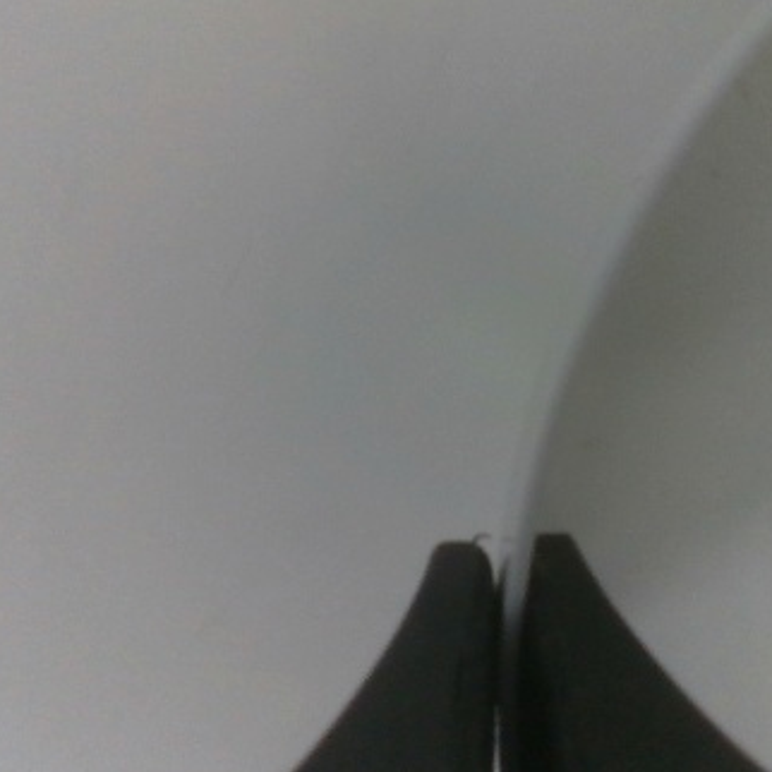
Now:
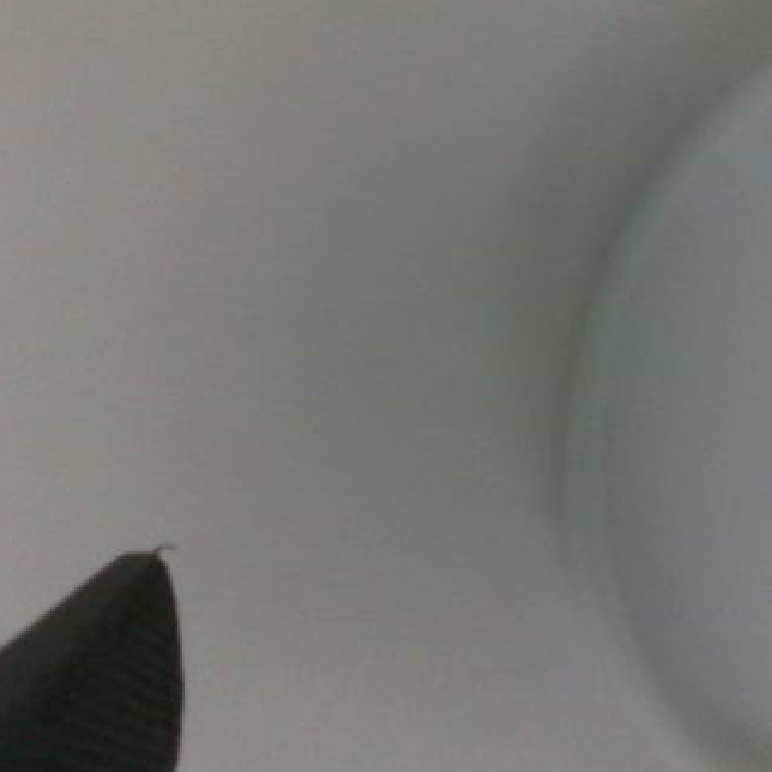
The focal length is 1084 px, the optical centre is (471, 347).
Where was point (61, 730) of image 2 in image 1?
on the gripper
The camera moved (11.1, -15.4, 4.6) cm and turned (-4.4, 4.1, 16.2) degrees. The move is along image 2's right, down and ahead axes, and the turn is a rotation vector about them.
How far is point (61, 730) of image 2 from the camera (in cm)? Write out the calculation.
Same point in image 1: it moves with the camera, so can't triangulate
Depth ≈ 9.1 cm
